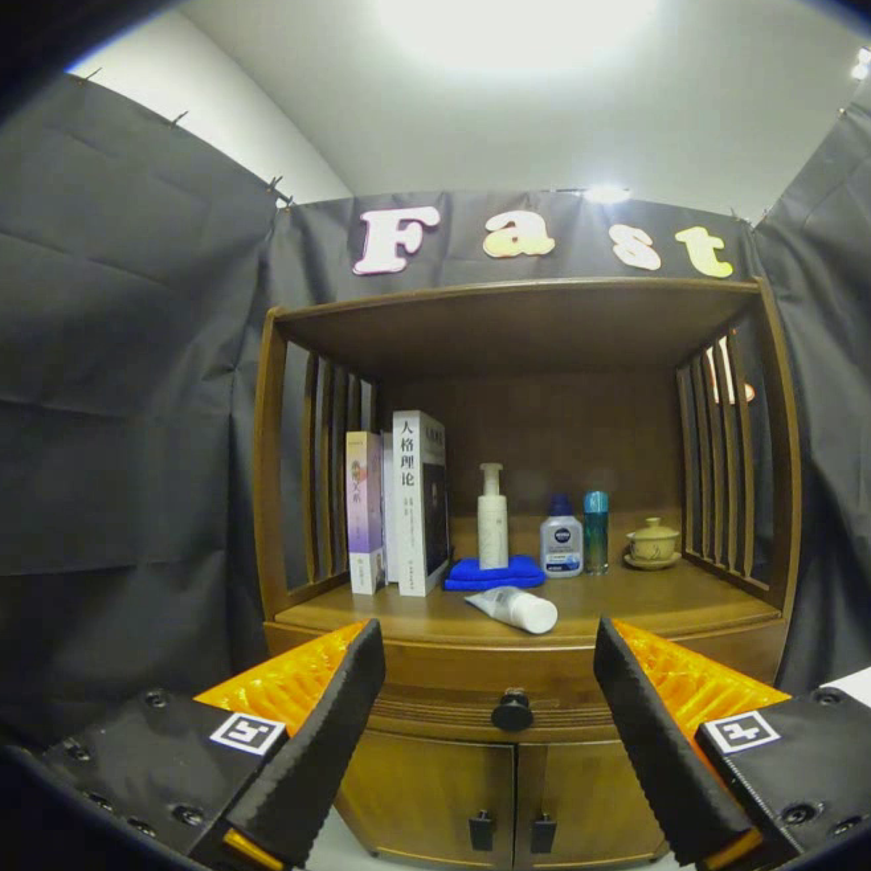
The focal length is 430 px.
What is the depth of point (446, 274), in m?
1.251
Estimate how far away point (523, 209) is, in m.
1.342
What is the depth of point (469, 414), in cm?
74.4
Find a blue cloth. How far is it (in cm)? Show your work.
Location: (466, 579)
Edge pixels: (448, 576), (542, 569)
Size in pixels = √((542 - 448)² + (576 - 569)²) = 94 px
Real size ≈ 12.6 cm
Distance = focal length · real size / size in pixels = 430 · 12.6 / 94 = 57.6 cm
